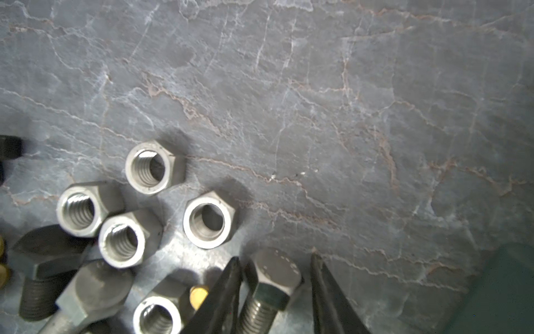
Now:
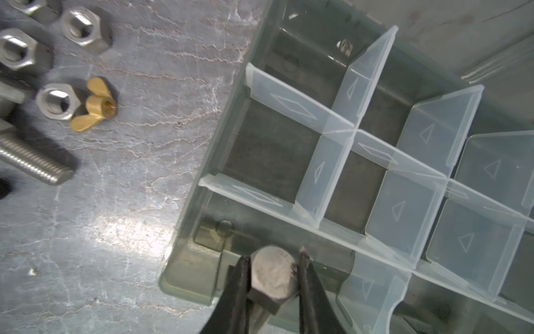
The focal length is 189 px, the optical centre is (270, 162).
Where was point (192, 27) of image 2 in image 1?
[359, 219]
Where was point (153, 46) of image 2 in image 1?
[294, 238]
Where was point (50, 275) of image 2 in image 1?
out of view
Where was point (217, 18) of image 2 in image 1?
[402, 210]
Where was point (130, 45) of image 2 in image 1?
[263, 232]
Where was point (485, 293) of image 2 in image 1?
out of view
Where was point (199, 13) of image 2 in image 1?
[374, 198]
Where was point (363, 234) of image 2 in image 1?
out of view
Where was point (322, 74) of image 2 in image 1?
out of view
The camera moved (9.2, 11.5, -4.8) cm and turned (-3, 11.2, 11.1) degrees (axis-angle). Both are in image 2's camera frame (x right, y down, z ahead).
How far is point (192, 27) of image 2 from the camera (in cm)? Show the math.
In image 1: (359, 219)
Lens distortion: small, but non-square pixels can throw off triangulation
Depth ≈ 15.1 cm
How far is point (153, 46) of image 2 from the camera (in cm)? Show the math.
In image 1: (294, 238)
Lens distortion: small, but non-square pixels can throw off triangulation
Depth ≈ 14.7 cm
